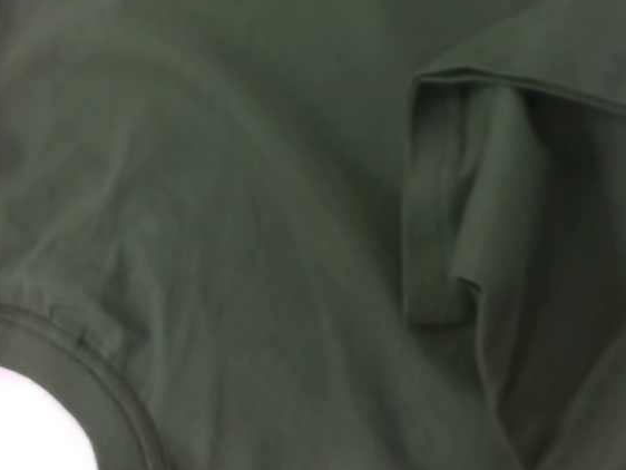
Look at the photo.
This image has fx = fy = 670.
How far is pixel (375, 156) from where the picture was taken? Answer in a sentence. Pixel (375, 156) is at a depth of 23.9cm.
How far into the scene is pixel (509, 463), counting from the camera? Answer in a sentence. Pixel (509, 463) is at a depth of 20.7cm.
what depth is pixel (473, 320) at
Answer in a sentence. From the look of it, pixel (473, 320) is 21.1cm from the camera.
Estimate the camera's range to pixel (379, 459). Answer in a sentence. The camera sees pixel (379, 459) at a depth of 22.4cm.
What depth does the camera see pixel (427, 54) at? Answer in a sentence. Pixel (427, 54) appears at a camera distance of 23.5cm.
